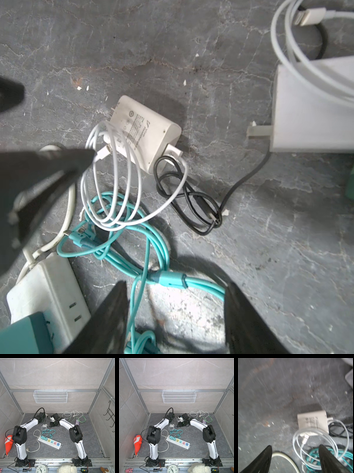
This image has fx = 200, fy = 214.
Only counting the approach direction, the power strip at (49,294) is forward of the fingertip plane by 68 millimetres.
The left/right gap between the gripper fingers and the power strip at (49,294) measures 127 millimetres to the left.
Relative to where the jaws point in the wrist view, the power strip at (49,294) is 101 millimetres down.
